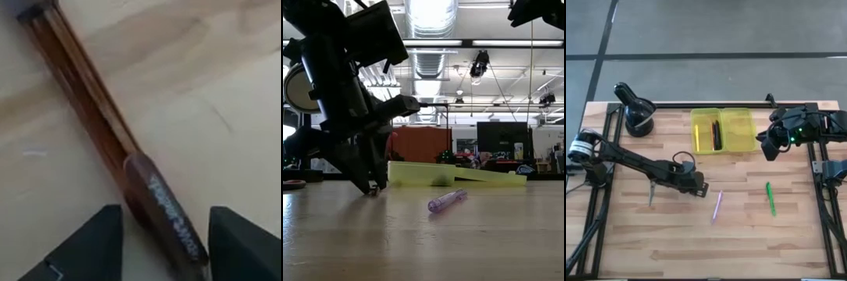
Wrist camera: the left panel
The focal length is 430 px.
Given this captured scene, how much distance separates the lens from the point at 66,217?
0.346 feet

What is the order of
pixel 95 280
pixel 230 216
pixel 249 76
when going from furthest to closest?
pixel 249 76
pixel 230 216
pixel 95 280

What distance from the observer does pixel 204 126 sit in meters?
0.116

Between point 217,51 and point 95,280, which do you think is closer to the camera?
point 95,280

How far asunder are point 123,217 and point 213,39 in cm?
5.2

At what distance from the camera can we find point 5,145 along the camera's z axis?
0.325 feet

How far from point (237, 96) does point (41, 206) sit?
5.9 centimetres

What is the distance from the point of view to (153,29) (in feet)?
0.355

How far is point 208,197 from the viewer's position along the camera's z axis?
0.387 ft

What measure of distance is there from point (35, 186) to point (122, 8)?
0.048 metres

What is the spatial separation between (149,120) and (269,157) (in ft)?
0.124

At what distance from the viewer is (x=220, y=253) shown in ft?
0.305

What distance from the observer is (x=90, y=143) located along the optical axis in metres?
0.106

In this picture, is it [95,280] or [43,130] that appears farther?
[43,130]

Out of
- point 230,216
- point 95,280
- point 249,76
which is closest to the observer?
point 95,280

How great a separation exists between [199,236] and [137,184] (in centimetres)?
2.6

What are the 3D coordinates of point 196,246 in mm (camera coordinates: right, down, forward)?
(14, 27, 110)

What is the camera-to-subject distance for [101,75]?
105mm

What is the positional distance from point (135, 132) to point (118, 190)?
0.015m

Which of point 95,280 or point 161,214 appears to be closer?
point 95,280

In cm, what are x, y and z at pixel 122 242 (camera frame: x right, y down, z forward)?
(-0.4, 2.4, 10.2)

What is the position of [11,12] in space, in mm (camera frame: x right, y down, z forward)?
(-29, -28, 96)

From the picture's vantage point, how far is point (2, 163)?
0.325ft
